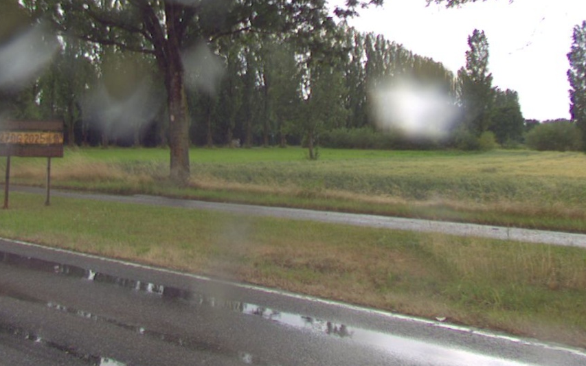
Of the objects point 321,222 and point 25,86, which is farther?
point 25,86

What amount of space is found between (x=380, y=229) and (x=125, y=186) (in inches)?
378

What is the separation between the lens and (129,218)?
12.5 meters

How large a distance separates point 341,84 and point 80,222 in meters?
48.1

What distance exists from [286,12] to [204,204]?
6.40 m

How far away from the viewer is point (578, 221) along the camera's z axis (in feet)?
46.0

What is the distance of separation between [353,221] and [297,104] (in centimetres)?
4247

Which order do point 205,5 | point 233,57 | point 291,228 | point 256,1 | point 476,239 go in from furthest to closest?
point 233,57, point 256,1, point 205,5, point 291,228, point 476,239

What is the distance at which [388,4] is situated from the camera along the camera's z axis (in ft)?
64.8

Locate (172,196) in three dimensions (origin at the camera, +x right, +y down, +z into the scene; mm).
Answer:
(-3195, 350, 18029)

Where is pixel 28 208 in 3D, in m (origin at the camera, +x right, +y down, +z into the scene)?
(-5.54, 0.56, 13.86)

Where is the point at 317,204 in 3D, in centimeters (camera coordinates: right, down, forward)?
(51, 48, 1607)

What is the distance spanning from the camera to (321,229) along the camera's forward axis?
11.5 metres

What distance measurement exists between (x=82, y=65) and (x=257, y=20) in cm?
6346

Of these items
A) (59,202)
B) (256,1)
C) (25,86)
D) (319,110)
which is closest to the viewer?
(59,202)

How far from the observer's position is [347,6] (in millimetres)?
19824

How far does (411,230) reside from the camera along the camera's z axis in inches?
454

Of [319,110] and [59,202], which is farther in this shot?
[319,110]

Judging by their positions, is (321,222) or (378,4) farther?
(378,4)

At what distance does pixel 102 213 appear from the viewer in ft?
42.5

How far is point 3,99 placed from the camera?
2486 cm

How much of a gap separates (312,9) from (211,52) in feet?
10.2

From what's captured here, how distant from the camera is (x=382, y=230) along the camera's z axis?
451 inches
